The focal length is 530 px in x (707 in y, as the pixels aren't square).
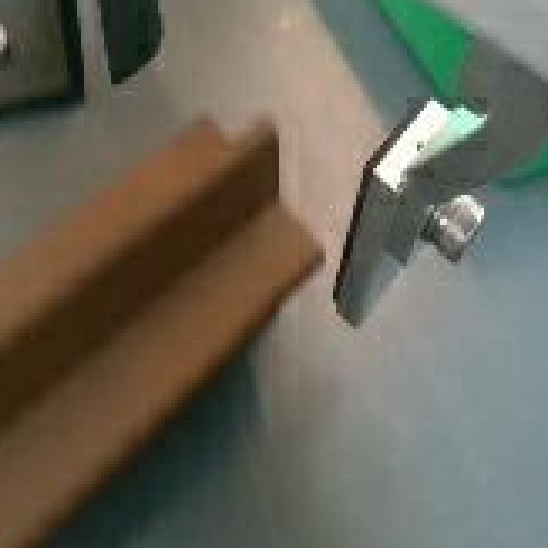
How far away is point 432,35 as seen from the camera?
0.242m

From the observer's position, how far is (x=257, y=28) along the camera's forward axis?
0.809ft

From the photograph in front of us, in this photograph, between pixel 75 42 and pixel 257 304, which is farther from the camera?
pixel 75 42

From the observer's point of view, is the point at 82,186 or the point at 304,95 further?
the point at 304,95

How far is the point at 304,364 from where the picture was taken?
0.565 ft

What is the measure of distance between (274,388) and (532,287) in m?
0.105

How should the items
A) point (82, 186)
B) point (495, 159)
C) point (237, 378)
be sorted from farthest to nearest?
1. point (82, 186)
2. point (237, 378)
3. point (495, 159)

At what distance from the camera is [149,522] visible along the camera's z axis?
0.141 m

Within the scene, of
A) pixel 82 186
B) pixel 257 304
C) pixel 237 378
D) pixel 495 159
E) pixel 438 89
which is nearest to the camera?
pixel 495 159

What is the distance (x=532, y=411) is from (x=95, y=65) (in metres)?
0.192

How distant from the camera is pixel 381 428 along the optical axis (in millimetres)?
167

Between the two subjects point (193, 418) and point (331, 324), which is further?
point (331, 324)

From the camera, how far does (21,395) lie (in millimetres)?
110

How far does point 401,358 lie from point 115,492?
0.097m

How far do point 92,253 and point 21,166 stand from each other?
9.2 cm

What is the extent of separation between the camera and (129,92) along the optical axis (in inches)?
8.37

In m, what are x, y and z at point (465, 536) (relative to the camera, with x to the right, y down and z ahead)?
(0.054, 0.056, 0.158)

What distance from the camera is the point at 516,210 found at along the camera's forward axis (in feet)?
0.729

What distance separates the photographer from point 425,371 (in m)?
0.180

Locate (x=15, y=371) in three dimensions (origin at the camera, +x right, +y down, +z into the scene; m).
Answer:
(-0.055, 0.016, 0.106)

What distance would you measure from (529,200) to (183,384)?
16.7cm

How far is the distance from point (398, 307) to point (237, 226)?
0.072 m

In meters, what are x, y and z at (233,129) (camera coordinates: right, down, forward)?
(-0.017, -0.045, 0.214)
